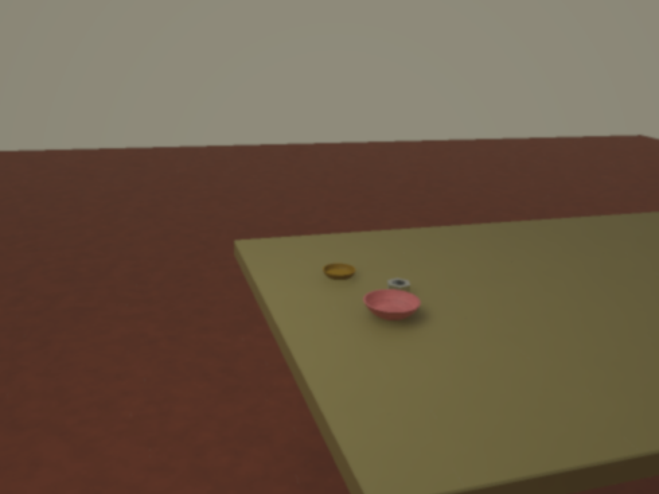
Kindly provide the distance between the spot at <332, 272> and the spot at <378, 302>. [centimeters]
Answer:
14 cm
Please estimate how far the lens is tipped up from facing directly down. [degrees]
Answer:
71 deg
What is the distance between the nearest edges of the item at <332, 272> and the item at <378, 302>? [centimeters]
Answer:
9 cm
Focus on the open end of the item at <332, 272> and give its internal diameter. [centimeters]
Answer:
5 cm
